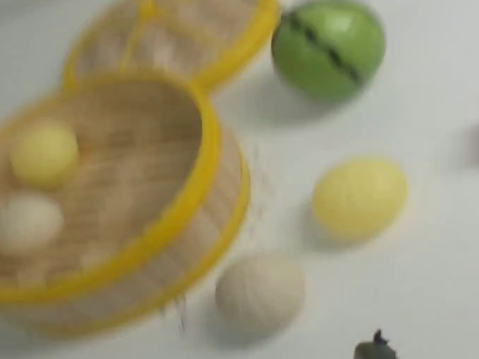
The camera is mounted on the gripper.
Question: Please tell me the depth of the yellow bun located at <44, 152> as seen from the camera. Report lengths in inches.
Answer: 18.9 inches

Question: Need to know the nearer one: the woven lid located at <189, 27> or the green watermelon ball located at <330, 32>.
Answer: the green watermelon ball

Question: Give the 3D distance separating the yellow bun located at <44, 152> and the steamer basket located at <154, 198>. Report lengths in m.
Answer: 0.104 metres

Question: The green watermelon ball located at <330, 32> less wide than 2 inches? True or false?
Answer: false

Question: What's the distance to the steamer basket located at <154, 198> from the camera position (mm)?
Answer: 433 millimetres

